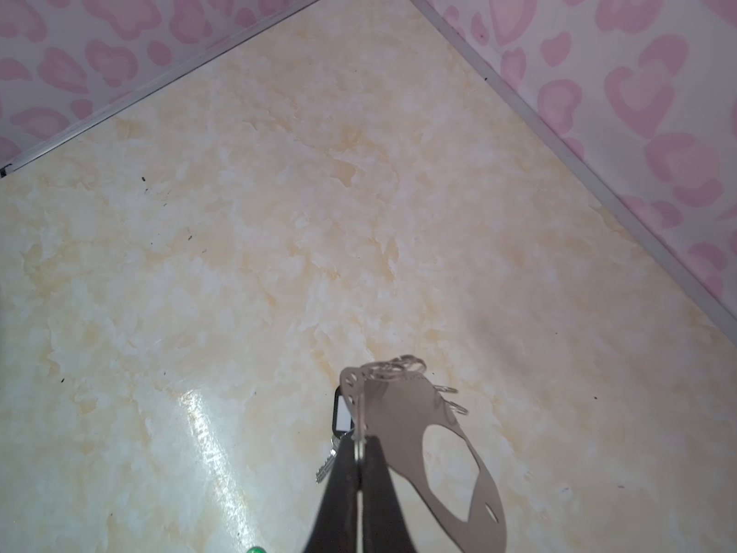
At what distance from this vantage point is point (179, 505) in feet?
0.955

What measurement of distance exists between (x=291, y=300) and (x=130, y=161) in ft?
0.972

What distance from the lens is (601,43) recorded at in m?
0.312

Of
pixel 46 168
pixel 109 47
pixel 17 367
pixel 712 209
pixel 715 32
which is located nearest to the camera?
pixel 715 32

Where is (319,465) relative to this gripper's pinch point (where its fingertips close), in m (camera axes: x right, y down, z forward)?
(-0.043, 0.119, 0.202)

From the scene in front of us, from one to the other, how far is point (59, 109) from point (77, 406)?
42.8cm

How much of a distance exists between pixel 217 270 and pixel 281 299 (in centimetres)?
8.6

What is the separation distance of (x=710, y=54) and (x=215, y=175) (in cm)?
48.7

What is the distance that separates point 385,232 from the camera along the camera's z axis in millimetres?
359

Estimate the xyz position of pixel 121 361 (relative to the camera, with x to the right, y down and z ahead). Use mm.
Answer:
(-273, 88, 331)

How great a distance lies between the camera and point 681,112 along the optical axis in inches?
11.29

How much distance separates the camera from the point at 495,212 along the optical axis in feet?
1.181

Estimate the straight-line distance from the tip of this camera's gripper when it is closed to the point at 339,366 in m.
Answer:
0.230

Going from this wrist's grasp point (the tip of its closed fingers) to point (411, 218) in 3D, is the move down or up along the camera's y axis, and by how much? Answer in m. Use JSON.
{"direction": "up", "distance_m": 0.114}

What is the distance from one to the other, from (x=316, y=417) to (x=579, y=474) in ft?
0.808

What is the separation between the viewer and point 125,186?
1.292 feet

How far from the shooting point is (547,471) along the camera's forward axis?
0.942 feet

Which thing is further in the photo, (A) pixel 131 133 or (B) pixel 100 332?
(A) pixel 131 133

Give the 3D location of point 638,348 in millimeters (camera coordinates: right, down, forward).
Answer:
(264, 66, 313)

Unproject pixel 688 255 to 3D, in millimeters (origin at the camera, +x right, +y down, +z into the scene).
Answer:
(337, -21, 339)

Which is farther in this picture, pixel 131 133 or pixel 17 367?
pixel 131 133

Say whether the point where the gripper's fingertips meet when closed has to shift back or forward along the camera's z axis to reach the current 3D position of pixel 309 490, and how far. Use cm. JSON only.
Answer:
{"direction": "forward", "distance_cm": 19.6}

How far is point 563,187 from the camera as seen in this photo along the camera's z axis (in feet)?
1.197

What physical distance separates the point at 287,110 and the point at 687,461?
55.1 centimetres

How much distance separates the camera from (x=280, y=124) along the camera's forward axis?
409 millimetres

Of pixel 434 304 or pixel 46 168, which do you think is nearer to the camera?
pixel 434 304

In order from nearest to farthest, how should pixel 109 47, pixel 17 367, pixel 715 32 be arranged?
pixel 715 32 < pixel 17 367 < pixel 109 47
